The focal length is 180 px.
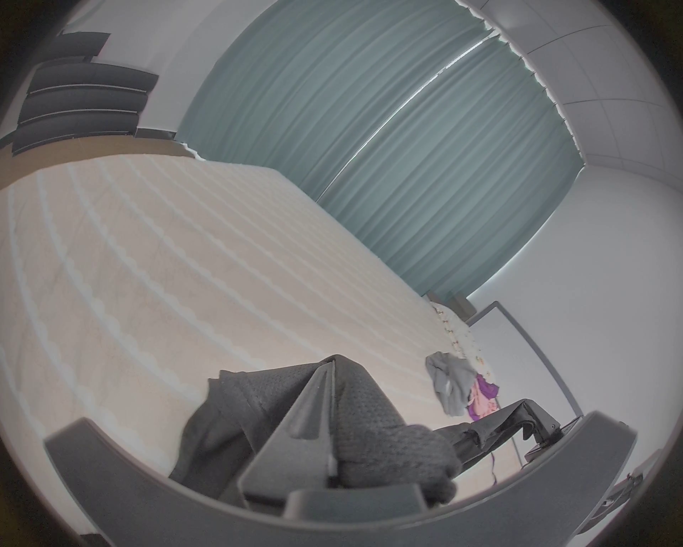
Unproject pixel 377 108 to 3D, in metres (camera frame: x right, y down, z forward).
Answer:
(0.267, -1.216, 1.066)

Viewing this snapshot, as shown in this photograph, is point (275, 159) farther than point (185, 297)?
Yes

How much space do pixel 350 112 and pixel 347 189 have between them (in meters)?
0.599

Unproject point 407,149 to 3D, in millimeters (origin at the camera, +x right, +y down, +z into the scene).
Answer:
(496, -934, 1179)

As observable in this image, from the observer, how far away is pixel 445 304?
5.566 ft

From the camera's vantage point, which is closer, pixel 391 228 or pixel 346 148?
pixel 346 148

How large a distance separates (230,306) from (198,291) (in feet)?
0.172

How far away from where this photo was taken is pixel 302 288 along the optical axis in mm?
406

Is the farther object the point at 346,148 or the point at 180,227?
the point at 346,148

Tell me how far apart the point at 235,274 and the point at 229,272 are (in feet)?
0.035

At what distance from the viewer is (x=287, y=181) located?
3.368 feet

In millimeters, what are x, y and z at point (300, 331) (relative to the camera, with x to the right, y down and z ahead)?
(-71, 102, 310)

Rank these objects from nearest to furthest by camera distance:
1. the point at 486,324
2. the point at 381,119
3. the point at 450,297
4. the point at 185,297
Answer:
the point at 185,297, the point at 381,119, the point at 486,324, the point at 450,297

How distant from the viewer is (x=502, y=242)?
1392 millimetres

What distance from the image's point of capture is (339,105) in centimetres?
108.3

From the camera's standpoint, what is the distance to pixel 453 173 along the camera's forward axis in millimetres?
1210

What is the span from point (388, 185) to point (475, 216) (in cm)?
81.1

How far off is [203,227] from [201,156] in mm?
1804

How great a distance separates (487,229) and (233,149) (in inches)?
93.04

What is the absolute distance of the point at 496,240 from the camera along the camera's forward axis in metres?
1.395

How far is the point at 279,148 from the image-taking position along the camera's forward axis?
4.158ft

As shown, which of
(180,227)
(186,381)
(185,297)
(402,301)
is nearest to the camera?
(186,381)

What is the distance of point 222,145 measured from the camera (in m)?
1.269
